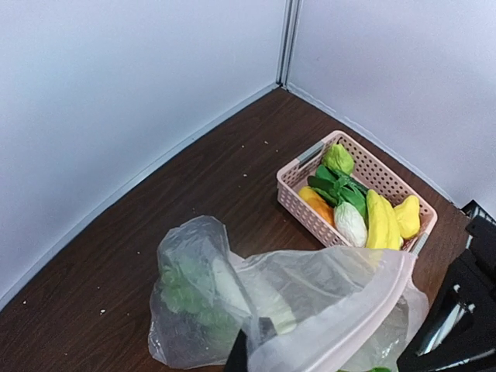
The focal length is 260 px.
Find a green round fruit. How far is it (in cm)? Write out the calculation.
Location: (339, 157)
Edge pixels: (324, 152), (354, 163)
Apparent span = √((354 - 324)² + (163 - 152)²) = 32 px
True span ≈ 7.0 cm
Distance = focal length · true span / apparent span = 260 · 7.0 / 32 = 56.9 cm
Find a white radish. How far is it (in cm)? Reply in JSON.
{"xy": [350, 223], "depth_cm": 42.9}
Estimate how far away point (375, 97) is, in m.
0.626
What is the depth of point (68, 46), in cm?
28.3
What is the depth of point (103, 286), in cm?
42.5
